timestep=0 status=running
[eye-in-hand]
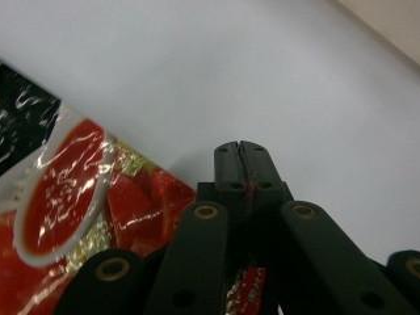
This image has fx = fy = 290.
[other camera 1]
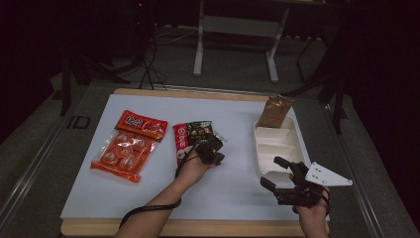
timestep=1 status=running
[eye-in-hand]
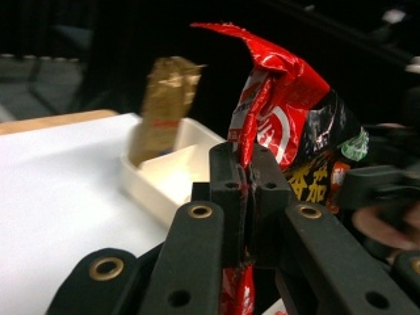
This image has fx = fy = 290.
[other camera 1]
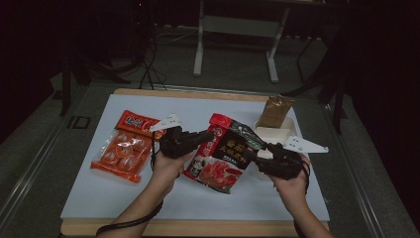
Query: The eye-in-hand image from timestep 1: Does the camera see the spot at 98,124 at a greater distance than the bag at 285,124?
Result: yes
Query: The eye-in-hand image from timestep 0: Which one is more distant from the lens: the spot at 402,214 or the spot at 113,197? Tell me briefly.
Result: The spot at 402,214, by depth.
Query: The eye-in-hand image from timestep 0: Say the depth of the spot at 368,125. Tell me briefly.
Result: The depth is 14.7cm.
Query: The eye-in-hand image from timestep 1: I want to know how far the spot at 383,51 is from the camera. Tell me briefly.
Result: Somewhere near 91.3cm.
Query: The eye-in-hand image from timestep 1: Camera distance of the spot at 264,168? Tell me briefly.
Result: The camera is 9.1cm from the spot at 264,168.
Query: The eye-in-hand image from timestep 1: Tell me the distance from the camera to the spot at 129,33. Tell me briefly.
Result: I'd estimate 123.7cm.
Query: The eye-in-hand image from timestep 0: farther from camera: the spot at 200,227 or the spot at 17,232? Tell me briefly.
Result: Probably the spot at 17,232.
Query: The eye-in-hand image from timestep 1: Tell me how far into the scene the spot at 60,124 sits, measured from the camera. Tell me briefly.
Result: 50.7cm or so.
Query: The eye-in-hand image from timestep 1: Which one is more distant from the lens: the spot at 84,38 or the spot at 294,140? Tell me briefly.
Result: Looks like the spot at 84,38.
